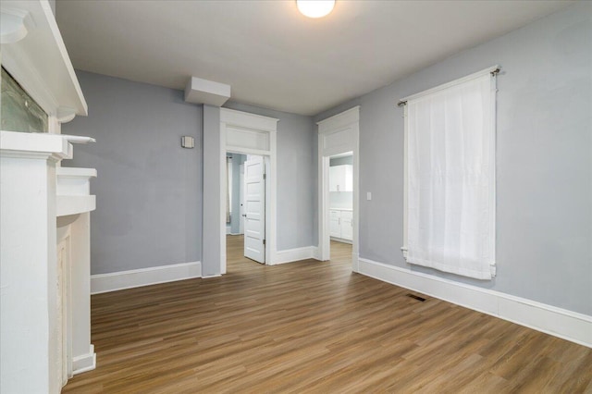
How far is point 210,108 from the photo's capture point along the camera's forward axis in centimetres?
414

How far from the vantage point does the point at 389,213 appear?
3.83 metres

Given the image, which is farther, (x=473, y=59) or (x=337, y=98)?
(x=337, y=98)

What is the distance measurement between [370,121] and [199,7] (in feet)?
9.03

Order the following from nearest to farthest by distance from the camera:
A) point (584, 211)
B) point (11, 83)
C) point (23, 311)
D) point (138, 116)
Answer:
point (23, 311) → point (11, 83) → point (584, 211) → point (138, 116)

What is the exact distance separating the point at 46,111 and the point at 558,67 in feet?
13.8

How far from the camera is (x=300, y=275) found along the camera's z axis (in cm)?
417

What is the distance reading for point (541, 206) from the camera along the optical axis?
2426 mm

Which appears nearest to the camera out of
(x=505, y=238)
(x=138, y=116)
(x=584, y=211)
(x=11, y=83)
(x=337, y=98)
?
(x=11, y=83)

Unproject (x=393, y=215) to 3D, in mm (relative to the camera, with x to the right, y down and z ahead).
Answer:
(1387, 269, 3777)

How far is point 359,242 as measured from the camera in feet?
14.1

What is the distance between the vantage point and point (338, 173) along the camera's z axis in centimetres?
774

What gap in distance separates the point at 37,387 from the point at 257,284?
3.06m

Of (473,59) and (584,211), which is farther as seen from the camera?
(473,59)

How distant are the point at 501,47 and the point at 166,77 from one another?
393cm

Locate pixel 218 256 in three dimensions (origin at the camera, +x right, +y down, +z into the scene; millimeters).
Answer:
(-1213, 937, 4176)

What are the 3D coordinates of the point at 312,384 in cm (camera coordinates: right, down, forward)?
(10, 121, 171)

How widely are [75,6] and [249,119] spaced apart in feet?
8.43

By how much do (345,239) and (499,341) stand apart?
4994mm

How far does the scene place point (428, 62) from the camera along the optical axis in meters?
3.23

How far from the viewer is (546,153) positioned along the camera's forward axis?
240cm

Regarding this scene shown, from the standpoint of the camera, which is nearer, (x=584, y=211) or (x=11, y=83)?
(x=11, y=83)

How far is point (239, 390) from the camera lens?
1.65 meters
